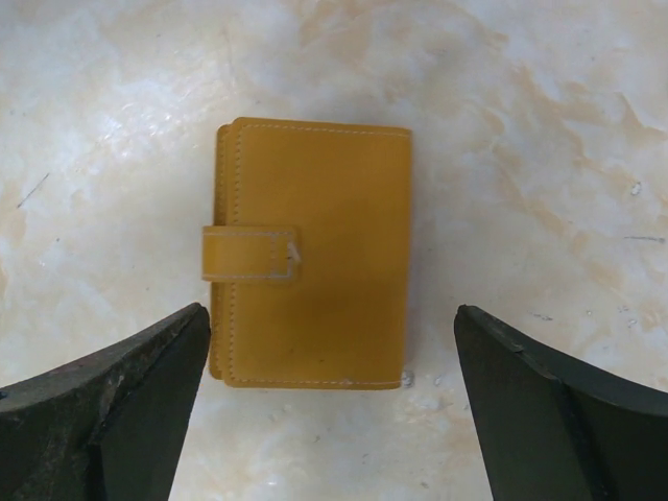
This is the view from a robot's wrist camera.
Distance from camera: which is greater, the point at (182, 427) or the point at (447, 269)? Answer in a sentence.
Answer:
Of the point at (182, 427) and the point at (447, 269), the camera is farther from the point at (447, 269).
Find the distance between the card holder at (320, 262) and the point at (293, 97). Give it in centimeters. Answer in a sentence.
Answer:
From the card holder at (320, 262) to the point at (293, 97) it is 7.4 centimeters.
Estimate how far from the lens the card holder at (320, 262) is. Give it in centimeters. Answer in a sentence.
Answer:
From where the picture was taken, the card holder at (320, 262) is about 17.4 centimeters away.
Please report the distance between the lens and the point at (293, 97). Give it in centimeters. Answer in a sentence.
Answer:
The distance between the lens and the point at (293, 97) is 19.4 centimeters.
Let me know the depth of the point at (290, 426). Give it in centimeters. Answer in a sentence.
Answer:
The camera's distance to the point at (290, 426) comes out to 19.6 centimeters.
